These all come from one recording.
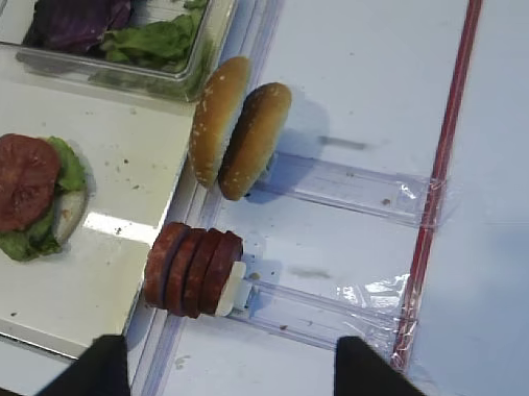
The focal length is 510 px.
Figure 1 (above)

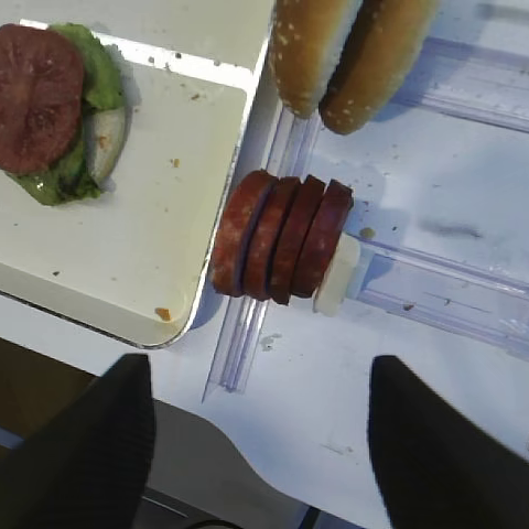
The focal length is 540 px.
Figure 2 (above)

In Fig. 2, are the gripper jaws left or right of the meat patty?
Right
